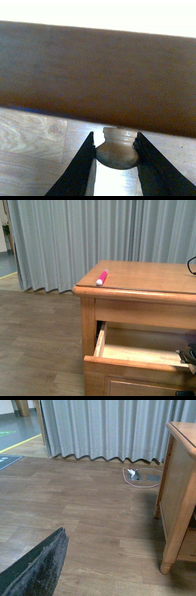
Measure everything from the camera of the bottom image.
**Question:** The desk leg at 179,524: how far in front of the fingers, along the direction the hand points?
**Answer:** The gripper's remaining advance to be level with the desk leg at 179,524 is 320 millimeters.

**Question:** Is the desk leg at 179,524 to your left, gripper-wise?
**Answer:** Nope

